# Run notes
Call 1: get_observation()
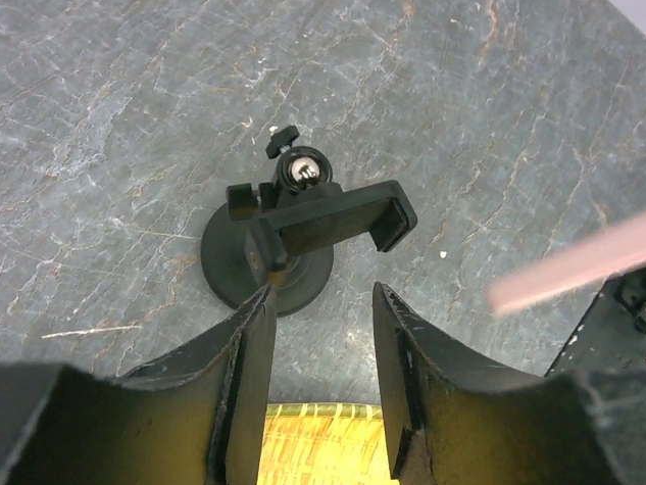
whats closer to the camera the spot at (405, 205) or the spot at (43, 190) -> Between the spot at (43, 190) and the spot at (405, 205), the nearer to the camera turns out to be the spot at (405, 205).
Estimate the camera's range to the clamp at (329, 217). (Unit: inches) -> The clamp at (329, 217) is at a depth of 6.5 in.
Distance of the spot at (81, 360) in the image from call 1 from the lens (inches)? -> As far as I can tell, the spot at (81, 360) in the image from call 1 is 11.9 in from the camera.
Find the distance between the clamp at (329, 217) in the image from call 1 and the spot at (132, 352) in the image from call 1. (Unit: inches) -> In the real scene, the clamp at (329, 217) in the image from call 1 and the spot at (132, 352) in the image from call 1 are separated by 9.0 in, point to point.
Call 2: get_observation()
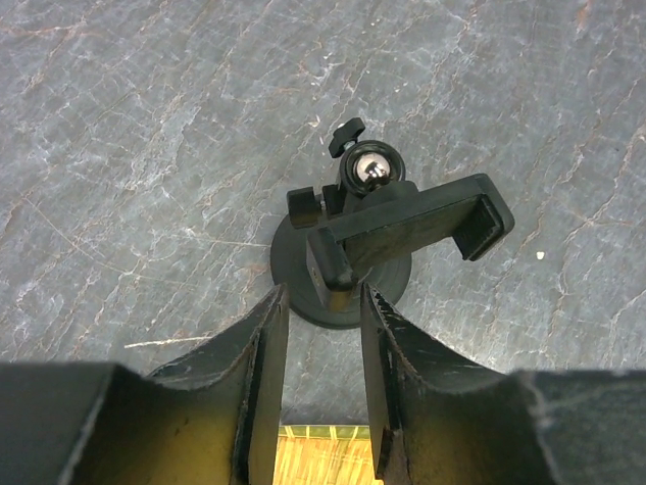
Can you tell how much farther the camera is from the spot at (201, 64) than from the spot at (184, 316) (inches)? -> The depth of the spot at (201, 64) exceeds that of the spot at (184, 316) by 2.3 in.
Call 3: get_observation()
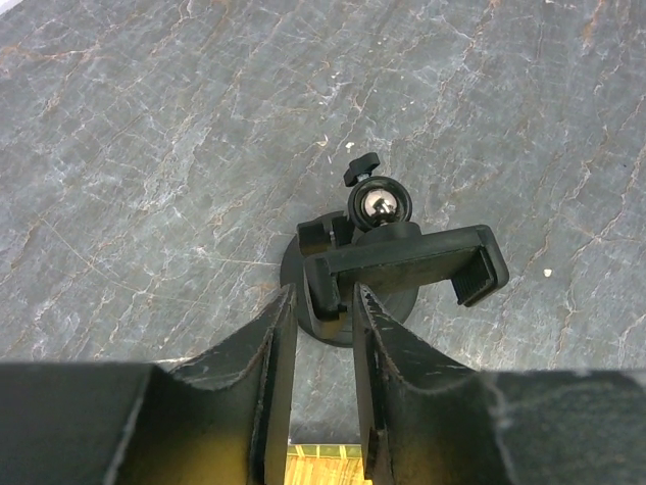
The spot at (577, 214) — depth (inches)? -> From the lens, the spot at (577, 214) is about 13.6 in away.
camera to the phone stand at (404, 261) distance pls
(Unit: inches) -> Seen from the camera, the phone stand at (404, 261) lies at a depth of 5.6 in.
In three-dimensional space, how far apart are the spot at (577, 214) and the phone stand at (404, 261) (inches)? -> The spot at (577, 214) and the phone stand at (404, 261) sit about 11.2 in from each other.
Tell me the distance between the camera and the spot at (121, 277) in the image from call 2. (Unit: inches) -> The distance between the camera and the spot at (121, 277) in the image from call 2 comes out to 12.7 in.
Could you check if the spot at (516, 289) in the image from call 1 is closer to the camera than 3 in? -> nope
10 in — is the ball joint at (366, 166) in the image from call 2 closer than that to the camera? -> yep
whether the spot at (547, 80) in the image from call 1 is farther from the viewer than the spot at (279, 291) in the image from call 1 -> yep
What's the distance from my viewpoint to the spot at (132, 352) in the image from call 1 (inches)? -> Measured from the camera, the spot at (132, 352) in the image from call 1 is 12.2 in away.
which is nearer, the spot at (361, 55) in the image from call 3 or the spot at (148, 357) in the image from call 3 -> Out of the spot at (361, 55) in the image from call 3 and the spot at (148, 357) in the image from call 3, closest to the camera is the spot at (148, 357) in the image from call 3.
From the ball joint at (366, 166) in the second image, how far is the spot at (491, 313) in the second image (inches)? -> The actual distance between the ball joint at (366, 166) in the second image and the spot at (491, 313) in the second image is close to 8.5 in.
